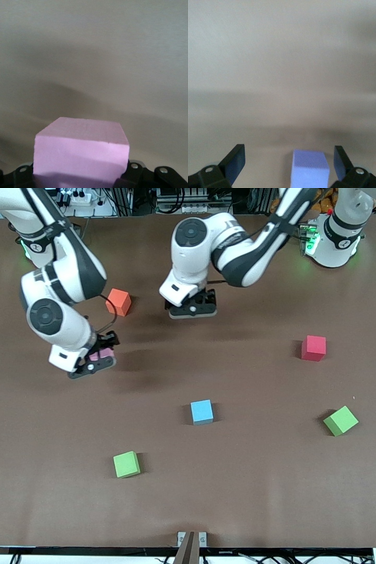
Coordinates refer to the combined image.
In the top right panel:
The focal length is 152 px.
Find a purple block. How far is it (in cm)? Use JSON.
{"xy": [309, 169], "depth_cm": 23.8}
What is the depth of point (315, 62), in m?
0.27
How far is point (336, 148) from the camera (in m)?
0.14
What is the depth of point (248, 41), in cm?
26.0
